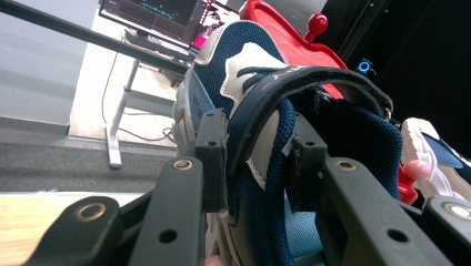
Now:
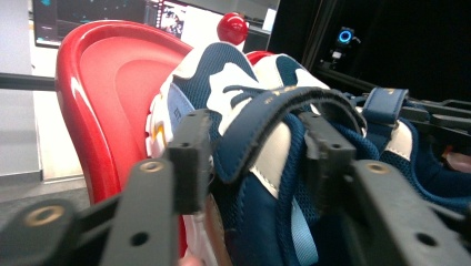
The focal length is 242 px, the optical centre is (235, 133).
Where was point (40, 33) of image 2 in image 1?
[106, 5]
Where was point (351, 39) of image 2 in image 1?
[369, 70]
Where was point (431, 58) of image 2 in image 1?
[434, 99]
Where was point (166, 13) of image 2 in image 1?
[210, 13]
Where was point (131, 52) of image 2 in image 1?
[267, 21]
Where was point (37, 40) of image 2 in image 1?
[101, 10]
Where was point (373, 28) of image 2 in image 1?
[390, 64]
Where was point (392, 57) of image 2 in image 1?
[401, 92]
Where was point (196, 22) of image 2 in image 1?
hidden
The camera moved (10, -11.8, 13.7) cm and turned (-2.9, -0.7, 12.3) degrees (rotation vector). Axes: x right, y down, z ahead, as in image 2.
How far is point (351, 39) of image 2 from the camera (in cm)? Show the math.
Same point in image 1: (369, 70)
Lens distortion: small
Without the rotation = (369, 70) rotated by (2.9, 0.7, -12.3) degrees = (357, 28)
Parallax in y = 28 - 39 = -11 px
Pixels from centre = 28 - 133 = -105 px
Depth = (focal length × move down - pixels from centre × move ahead) / parallax = (242 × (-11.8) - (-105) × 13.7) / (-11) = (-2855.6 - (-1438.5)) / (-11) = -1417.1 / (-11) = 128.8 cm
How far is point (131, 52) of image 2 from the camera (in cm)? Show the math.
Same point in image 1: (267, 21)
Lens distortion: small
Without the rotation = (267, 21) rotated by (2.9, 0.7, -12.3) degrees = (244, 1)
Parallax in x = 244 - 131 = 113 px
Pixels from centre = 244 - 235 = 9 px
Depth = (focal length × move right - pixels from centre × move ahead) / parallax = (242 × 10 - 9 × 13.7) / 113 = (2420 - 123.3) / 113 = 2296.7 / 113 = 20.3 cm
